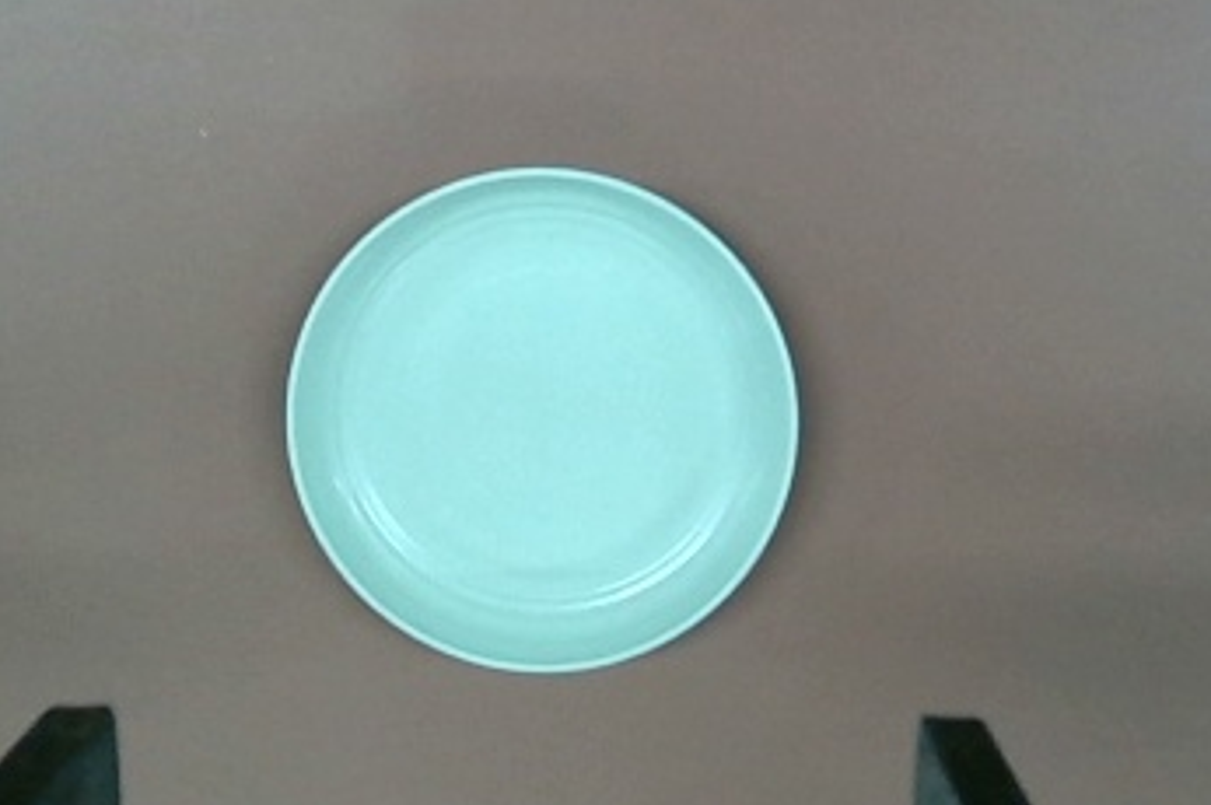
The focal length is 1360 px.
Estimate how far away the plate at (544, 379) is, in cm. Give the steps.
True size ~ 19.8 cm
Opposite edges: (288, 420), (796, 420)
Size in pixels = 796 - 288 = 508 px
Depth = focal length * true size / size in pixels = 1360 * 19.8 / 508 = 53.0 cm
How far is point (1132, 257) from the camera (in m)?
0.532
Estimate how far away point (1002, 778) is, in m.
0.129
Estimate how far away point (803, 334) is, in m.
0.541
